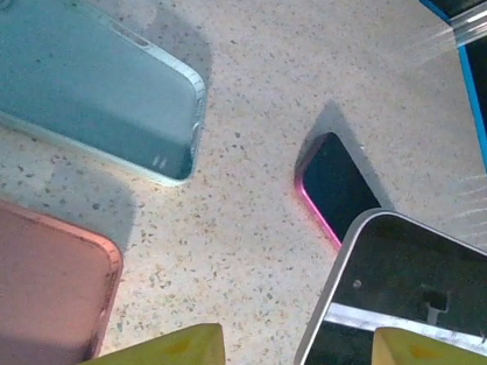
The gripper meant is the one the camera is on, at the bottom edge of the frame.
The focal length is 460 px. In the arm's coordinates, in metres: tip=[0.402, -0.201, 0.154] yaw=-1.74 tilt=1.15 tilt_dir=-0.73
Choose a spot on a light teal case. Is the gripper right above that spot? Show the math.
Light teal case: pixel (30, 57)
Going straight down, the gripper lands at: (30, 362)
Gap right in the picture ≈ -0.031 m
Gap up in the picture ≈ 0.130 m
Picture right, in the arm's axes = (cos(yaw), sin(yaw)) = (cos(-1.74), sin(-1.74)) = (-0.168, -0.986)
Picture up, in the arm's axes = (-sin(yaw), cos(yaw)) = (0.986, -0.168)
Move = gap right × picture right + gap up × picture up = -0.031 × (-0.168, -0.986) + 0.130 × (0.986, -0.168) = (0.133, 0.009) m
Goal = tip + move = (0.402, -0.201) + (0.133, 0.009) = (0.535, -0.192) m
Length of the move = √(0.133² + 0.009²) = 0.133 m
Lined up (within 0.02 m)? 0.133 ≥ 0.02, so no
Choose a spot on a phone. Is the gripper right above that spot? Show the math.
Phone: pixel (331, 185)
Going straight down, the gripper lands at: (30, 362)
Gap right in the picture ≈ 0.183 m
Gap up in the picture ≈ 0.133 m
Picture right, in the arm's axes = (cos(yaw), sin(yaw)) = (cos(-1.74), sin(-1.74)) = (-0.168, -0.986)
Picture up, in the arm's axes = (-sin(yaw), cos(yaw)) = (0.986, -0.168)
Move = gap right × picture right + gap up × picture up = 0.183 × (-0.168, -0.986) + 0.133 × (0.986, -0.168) = (0.100, -0.203) m
Goal = tip + move = (0.402, -0.201) + (0.100, -0.203) = (0.502, -0.404) m
Length of the move = √(0.100² + (-0.203)²) = 0.226 m
Lined up (within 0.02 m)? 0.226 ≥ 0.02, so no
